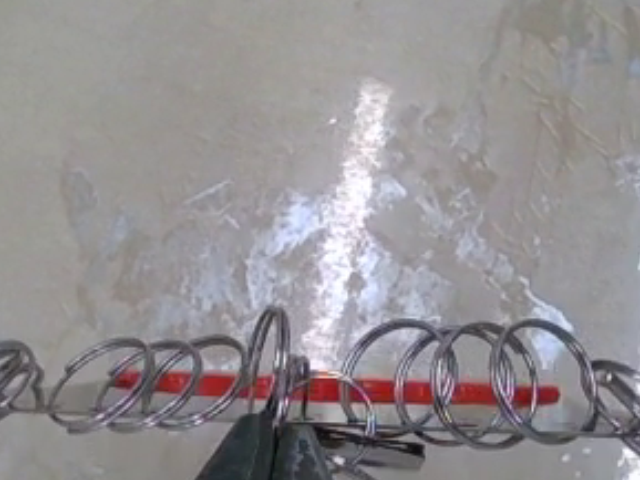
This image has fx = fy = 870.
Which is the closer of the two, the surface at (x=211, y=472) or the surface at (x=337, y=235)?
the surface at (x=211, y=472)
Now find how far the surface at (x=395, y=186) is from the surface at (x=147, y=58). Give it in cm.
12 cm
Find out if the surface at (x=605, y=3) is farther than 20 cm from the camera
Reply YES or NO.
YES
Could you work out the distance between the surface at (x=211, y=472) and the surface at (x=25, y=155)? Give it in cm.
27 cm
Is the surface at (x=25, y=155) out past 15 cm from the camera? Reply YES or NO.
YES
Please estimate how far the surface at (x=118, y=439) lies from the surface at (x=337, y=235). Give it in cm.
11 cm
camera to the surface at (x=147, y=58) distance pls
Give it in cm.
36 cm
